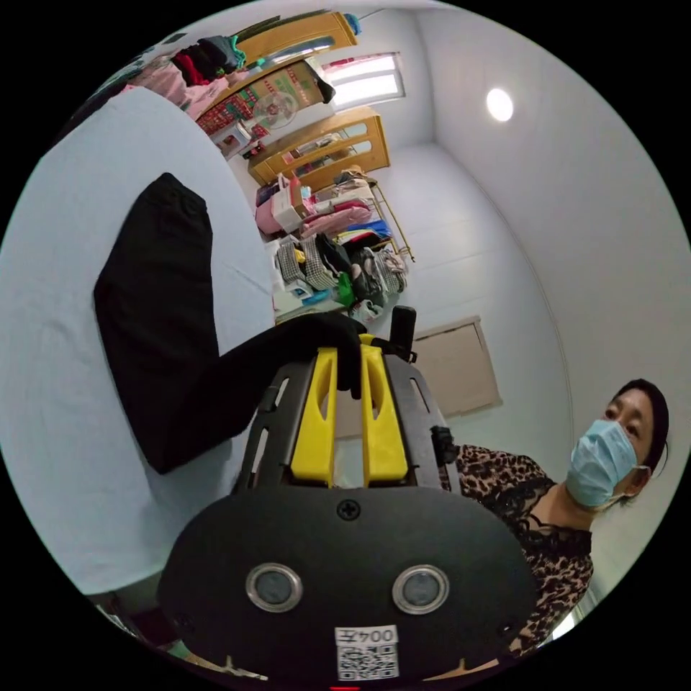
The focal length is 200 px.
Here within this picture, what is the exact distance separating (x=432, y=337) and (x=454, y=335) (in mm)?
242

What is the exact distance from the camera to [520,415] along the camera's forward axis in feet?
5.58

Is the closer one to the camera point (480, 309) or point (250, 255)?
point (250, 255)

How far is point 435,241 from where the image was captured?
216.2cm

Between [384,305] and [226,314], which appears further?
[384,305]

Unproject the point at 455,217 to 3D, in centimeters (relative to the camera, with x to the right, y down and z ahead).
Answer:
(141.8, -177.2, 209.8)

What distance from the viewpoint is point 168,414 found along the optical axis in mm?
263

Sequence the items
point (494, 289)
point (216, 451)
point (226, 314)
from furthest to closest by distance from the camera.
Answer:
point (494, 289) → point (226, 314) → point (216, 451)

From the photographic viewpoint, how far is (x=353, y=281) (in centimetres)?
185.4

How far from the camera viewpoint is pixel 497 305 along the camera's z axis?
189.7 centimetres

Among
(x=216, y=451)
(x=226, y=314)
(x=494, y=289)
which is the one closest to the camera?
(x=216, y=451)

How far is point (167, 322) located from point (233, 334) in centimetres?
20.4

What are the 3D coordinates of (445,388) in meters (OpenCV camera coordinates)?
(1.056, 0.378, 2.010)

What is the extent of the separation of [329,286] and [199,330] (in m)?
1.46

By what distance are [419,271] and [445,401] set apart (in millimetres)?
1495

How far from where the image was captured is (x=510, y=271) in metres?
1.85

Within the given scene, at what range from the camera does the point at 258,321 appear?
622 millimetres

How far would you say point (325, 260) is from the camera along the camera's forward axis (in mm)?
1534

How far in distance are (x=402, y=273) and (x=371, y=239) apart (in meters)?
0.47

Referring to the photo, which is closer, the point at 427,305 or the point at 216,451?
the point at 216,451

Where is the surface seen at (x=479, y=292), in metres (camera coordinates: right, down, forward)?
(1.508, -0.682, 1.973)

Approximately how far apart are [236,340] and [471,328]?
2.23m

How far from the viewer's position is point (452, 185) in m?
2.12
